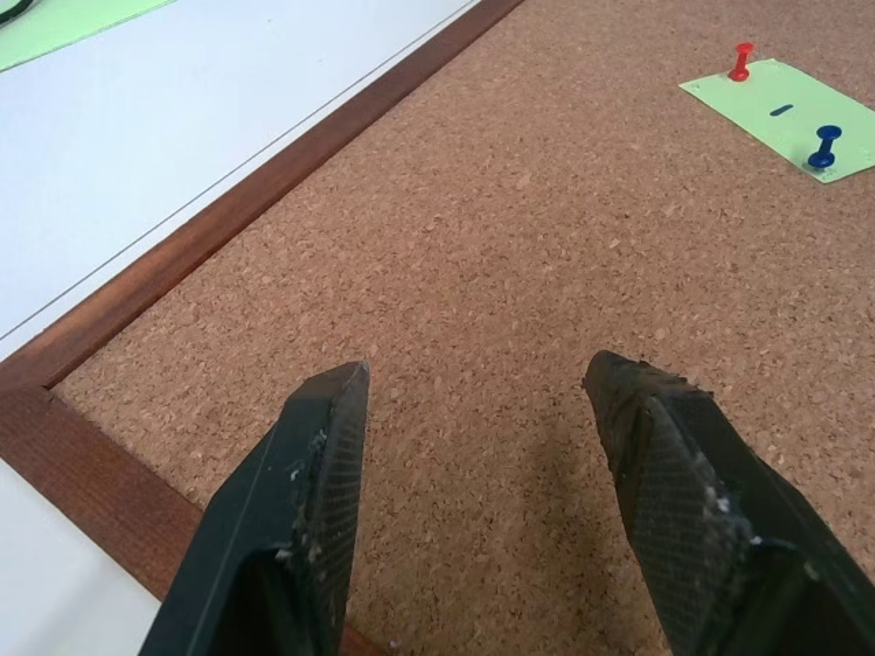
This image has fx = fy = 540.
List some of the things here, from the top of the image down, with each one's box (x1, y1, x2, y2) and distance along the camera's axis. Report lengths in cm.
cork board: [56, 0, 875, 656], 18.3 cm
red push pin: [729, 42, 755, 82], 22.0 cm
green paper: [679, 60, 875, 183], 20.9 cm
blue push pin: [808, 124, 842, 169], 17.9 cm

